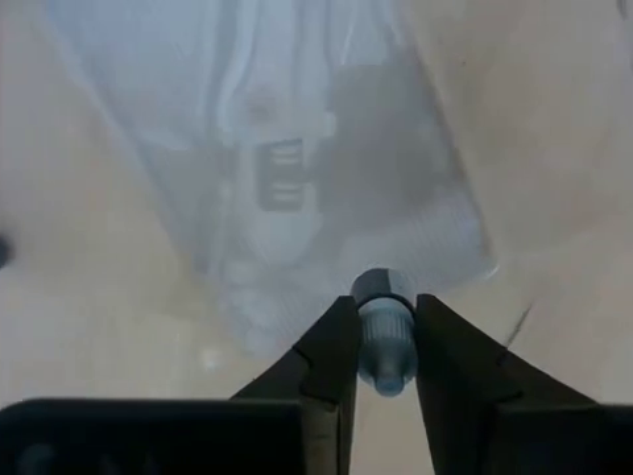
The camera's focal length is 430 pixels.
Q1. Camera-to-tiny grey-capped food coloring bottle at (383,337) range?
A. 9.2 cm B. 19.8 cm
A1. A.

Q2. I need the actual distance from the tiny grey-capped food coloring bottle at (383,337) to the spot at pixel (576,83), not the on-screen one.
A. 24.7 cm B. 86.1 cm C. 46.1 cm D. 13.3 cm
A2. D.

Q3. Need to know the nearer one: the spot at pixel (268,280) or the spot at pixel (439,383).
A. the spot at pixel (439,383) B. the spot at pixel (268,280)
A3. A.

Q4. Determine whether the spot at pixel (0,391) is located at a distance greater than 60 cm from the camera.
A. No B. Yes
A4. A.

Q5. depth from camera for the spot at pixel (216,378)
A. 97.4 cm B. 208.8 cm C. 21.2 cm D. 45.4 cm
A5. C.

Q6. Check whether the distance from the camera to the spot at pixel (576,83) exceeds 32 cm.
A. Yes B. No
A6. B.

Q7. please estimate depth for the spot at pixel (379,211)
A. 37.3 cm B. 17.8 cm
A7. B.

